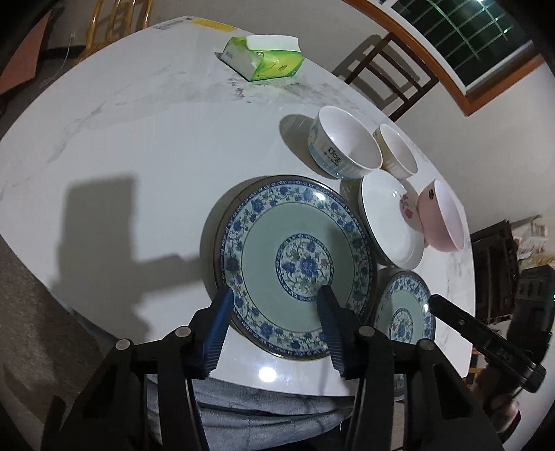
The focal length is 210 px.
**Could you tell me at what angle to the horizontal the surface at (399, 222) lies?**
13°

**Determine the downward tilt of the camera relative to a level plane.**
57°

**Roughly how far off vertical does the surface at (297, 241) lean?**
90°

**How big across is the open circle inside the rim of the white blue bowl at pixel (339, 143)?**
109 mm

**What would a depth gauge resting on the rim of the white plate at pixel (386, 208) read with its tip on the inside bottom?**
29 mm

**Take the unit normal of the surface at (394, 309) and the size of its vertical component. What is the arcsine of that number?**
87°

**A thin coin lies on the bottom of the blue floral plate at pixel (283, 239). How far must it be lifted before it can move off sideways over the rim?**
16 mm

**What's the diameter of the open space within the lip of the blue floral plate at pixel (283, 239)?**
179 mm

